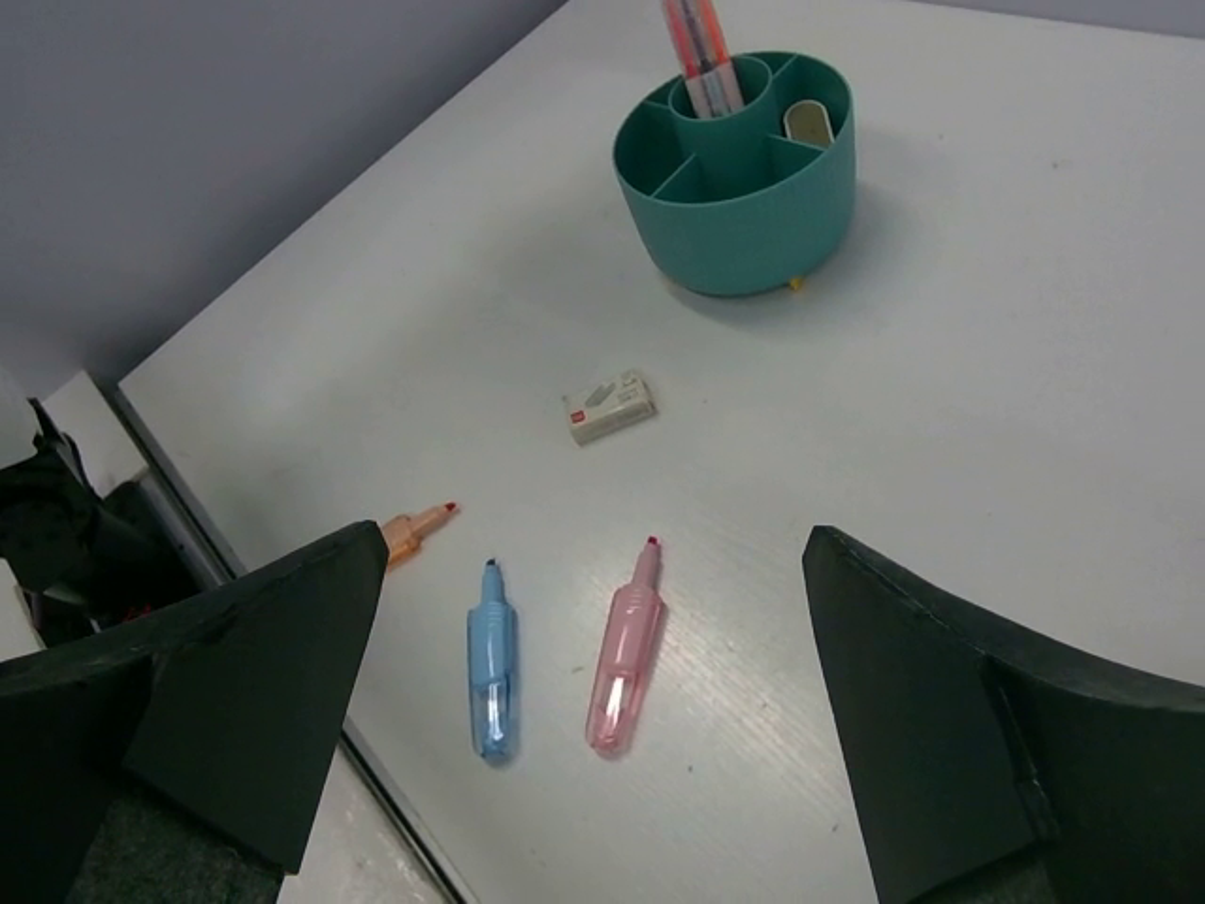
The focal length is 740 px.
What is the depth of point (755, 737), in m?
0.35
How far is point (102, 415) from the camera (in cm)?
65.1
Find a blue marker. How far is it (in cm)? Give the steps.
Position in the image: (492, 622)
Edges: (491, 560), (491, 761)
Size in pixels = 761 - 560 = 201 px
Real size ~ 11.3 cm
Depth = focal length * real size / size in pixels = 740 * 11.3 / 201 = 41.6 cm
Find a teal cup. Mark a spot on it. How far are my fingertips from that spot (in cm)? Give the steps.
Where the fingertips would meet: at (589, 541), depth ~ 14.9 cm
Teal cup: at (742, 208), depth ~ 41.6 cm
Ahead = object depth - fingertip depth = 41.6 - 14.9 = 26.7 cm
Right of the fingertips ~ 7.6 cm
Down from the fingertips ~ -15.4 cm
Distance = sqrt(ahead**2 + right**2 + down**2) = sqrt(26.7**2 + 7.6**2 + (-15.4)**2) = 31.7 cm
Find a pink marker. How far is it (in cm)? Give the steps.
Position in the image: (637, 611)
Edges: (604, 753), (654, 539)
Size in pixels = sqrt((654 - 604)**2 + (753 - 539)**2) = 220 px
Real size ~ 11.5 cm
Depth = focal length * real size / size in pixels = 740 * 11.5 / 220 = 38.7 cm
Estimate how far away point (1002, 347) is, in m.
0.42
